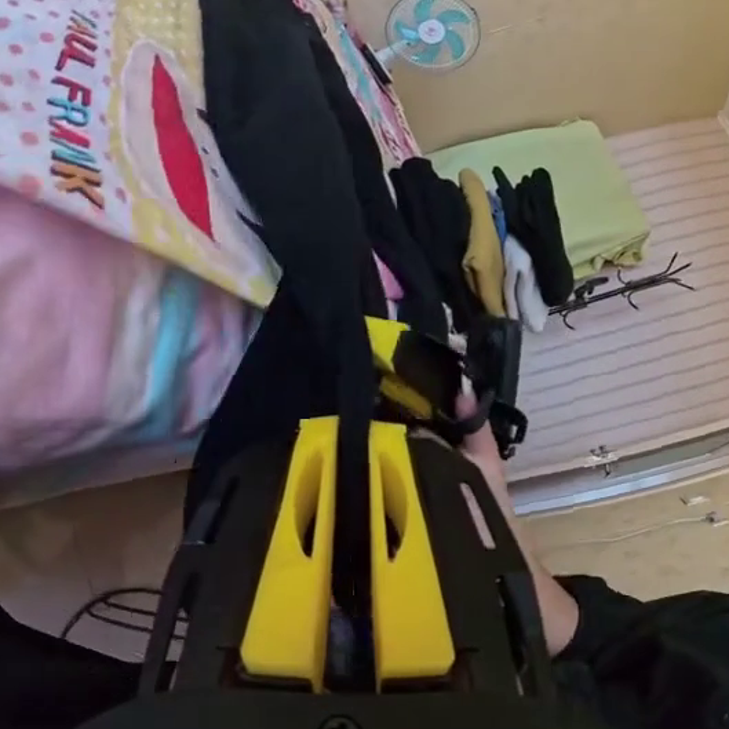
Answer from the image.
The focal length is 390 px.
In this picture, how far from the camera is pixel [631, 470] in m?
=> 1.79 m
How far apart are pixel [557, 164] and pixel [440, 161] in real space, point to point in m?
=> 0.69 m
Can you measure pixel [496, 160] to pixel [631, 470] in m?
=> 1.91 m
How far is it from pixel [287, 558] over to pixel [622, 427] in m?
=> 2.58 m
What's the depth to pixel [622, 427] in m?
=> 2.07 m
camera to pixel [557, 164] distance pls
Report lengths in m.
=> 2.02 m
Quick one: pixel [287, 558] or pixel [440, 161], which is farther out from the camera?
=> pixel [440, 161]
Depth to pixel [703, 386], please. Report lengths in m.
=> 1.88 m
